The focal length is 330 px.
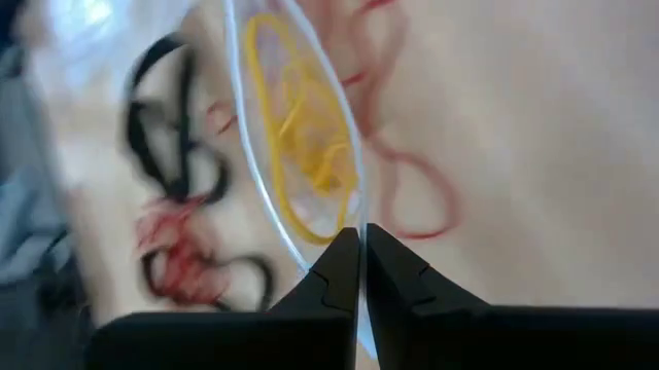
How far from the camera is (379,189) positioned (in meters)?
0.203

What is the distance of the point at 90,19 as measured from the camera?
38.4 cm

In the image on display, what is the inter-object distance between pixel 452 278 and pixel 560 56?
12.1 centimetres

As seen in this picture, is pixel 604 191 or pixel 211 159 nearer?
pixel 604 191

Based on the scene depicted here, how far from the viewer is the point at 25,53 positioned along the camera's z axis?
49.1cm

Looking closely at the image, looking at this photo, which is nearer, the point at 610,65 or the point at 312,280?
the point at 312,280

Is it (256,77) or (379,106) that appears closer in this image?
(379,106)

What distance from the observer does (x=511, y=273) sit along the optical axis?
0.166 meters

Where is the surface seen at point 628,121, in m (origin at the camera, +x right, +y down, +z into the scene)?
(0.129, -0.027, 0.142)

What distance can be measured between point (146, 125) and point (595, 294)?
35.8 cm

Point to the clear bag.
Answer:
(293, 154)

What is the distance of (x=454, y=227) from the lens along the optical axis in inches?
7.10

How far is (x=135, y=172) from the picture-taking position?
0.342 m

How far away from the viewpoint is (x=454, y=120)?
0.179 metres

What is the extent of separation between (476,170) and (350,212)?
0.077m

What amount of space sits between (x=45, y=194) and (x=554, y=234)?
1.914 ft

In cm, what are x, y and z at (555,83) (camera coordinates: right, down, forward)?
(10.7, -4.8, 15.5)

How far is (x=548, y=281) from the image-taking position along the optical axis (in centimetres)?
15.8
